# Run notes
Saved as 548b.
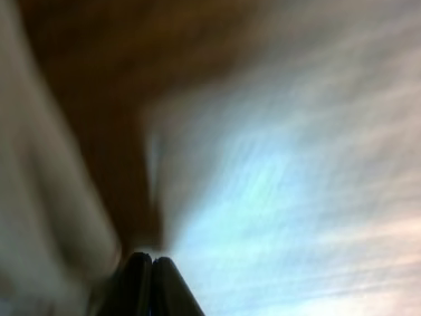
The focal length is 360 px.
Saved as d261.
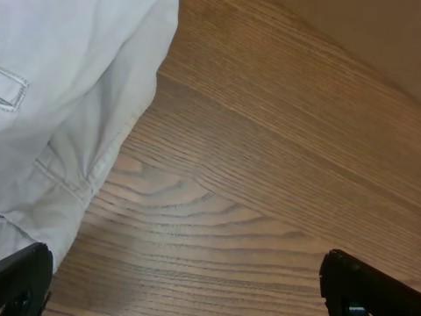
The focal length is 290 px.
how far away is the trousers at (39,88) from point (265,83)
approximately 23.6 cm
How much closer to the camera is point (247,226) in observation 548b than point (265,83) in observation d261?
22.6 cm
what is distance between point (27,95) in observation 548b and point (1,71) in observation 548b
approximately 0.7 cm
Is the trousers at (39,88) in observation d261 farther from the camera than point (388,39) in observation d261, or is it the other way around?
point (388,39) in observation d261
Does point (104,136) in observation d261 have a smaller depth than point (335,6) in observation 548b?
no
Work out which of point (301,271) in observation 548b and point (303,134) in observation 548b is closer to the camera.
point (303,134) in observation 548b
